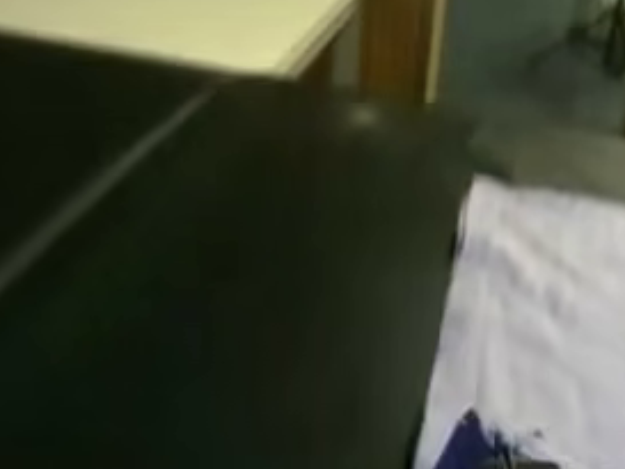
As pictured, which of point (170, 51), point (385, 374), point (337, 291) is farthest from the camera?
point (170, 51)

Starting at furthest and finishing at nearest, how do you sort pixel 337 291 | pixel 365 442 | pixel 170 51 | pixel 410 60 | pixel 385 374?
pixel 410 60 > pixel 170 51 > pixel 337 291 > pixel 385 374 > pixel 365 442

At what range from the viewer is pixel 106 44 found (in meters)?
0.770

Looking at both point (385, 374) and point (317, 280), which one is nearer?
point (385, 374)

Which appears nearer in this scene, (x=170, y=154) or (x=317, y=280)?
(x=317, y=280)

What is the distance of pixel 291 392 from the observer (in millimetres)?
361

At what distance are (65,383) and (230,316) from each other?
0.084m

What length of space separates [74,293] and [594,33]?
3699 millimetres

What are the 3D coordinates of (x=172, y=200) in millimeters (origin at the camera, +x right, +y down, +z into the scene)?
(-85, -21, 509)

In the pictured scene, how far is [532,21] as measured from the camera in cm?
384.3

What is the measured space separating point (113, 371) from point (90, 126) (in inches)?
10.72

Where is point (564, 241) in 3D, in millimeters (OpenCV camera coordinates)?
(168, 4, 483)

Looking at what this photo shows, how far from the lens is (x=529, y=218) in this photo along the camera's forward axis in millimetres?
505

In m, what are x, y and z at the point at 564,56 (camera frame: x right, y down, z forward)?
(1.173, -0.840, 3.423)

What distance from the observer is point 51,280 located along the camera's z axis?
432 millimetres

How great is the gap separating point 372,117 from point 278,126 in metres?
0.079

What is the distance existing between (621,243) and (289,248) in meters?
0.221

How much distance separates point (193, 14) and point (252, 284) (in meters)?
0.519

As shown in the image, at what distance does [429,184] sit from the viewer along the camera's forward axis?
0.545 meters

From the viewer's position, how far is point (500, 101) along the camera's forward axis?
9.443 feet

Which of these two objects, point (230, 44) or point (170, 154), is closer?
point (170, 154)

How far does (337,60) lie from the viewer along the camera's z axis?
123.0 cm

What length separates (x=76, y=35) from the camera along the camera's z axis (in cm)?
77.9
